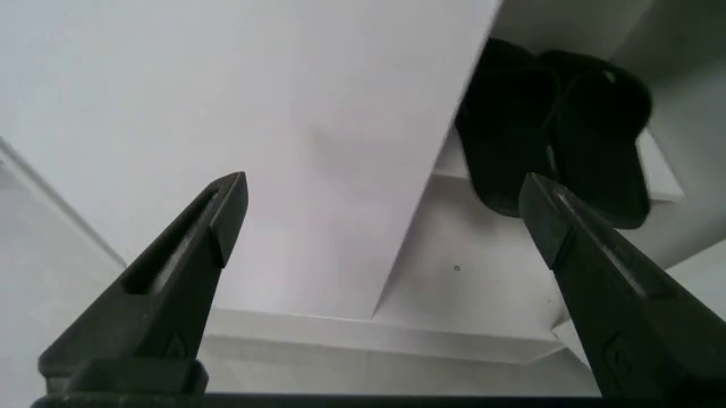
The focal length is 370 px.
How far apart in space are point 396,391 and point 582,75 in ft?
1.477

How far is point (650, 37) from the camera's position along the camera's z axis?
363 millimetres

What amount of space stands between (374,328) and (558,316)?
0.753 ft

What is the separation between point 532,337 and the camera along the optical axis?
0.445m

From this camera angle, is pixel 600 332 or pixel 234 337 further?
pixel 234 337

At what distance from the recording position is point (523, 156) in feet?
1.008

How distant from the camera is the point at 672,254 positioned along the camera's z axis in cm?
32.3

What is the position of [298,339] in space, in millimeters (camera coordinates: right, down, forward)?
(-91, 200, 539)

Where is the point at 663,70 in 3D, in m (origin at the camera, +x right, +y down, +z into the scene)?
(0.290, -0.127, 0.352)

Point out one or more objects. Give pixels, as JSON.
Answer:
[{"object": "black slippers", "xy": [556, 125]}]

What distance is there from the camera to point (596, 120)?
0.321 metres

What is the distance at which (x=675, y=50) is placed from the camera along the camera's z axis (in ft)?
1.111

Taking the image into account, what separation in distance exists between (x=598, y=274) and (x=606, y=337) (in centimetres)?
1.4

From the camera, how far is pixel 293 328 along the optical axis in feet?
1.683

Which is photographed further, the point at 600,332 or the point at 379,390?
the point at 379,390

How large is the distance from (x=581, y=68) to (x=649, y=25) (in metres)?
0.112

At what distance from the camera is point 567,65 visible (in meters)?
0.343
